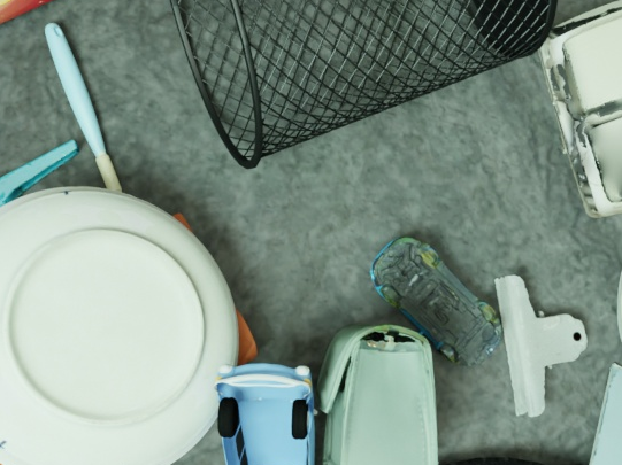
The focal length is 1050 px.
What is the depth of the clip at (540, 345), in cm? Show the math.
Opposite edges: (513, 275), (535, 417)
Physical size ≈ 10.2 cm
Size in pixels = √((535 - 513)² + (417 - 275)²) = 144 px
Depth = focal length × physical size / size in pixels = 1050 × 10.2 / 144 = 74.4 cm
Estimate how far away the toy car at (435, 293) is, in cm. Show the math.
Opposite edges: (382, 248), (491, 355)
Physical size ≈ 10.7 cm
Size in pixels = √((491 - 382)² + (355 - 248)²) = 153 px
Depth = focal length × physical size / size in pixels = 1050 × 10.7 / 153 = 73.4 cm
